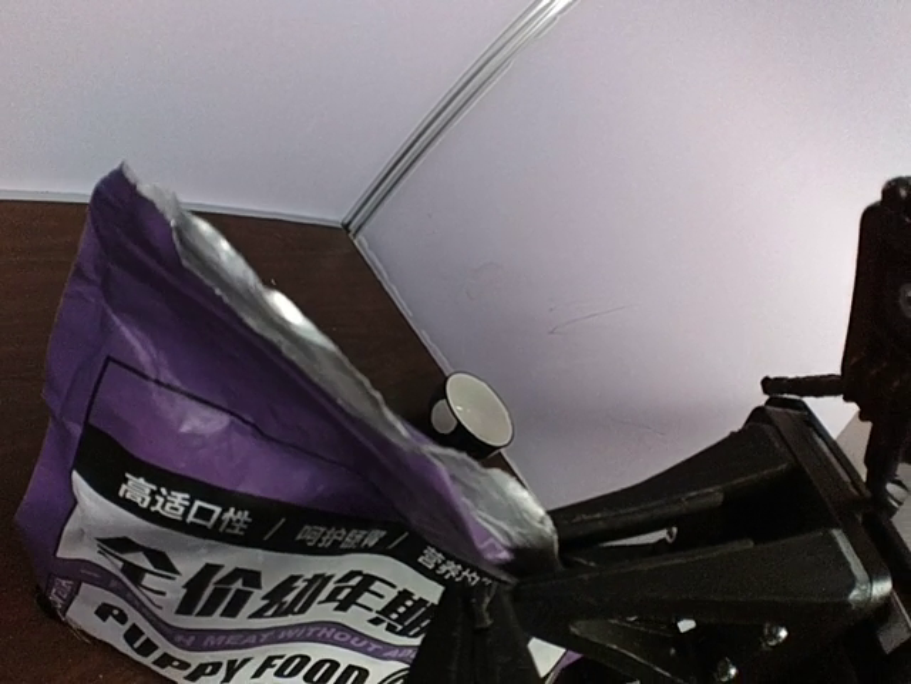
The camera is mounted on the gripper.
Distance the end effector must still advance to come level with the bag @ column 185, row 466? 0.5 cm
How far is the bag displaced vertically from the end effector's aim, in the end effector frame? 3.1 cm up
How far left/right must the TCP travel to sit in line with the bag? 5.9 cm left
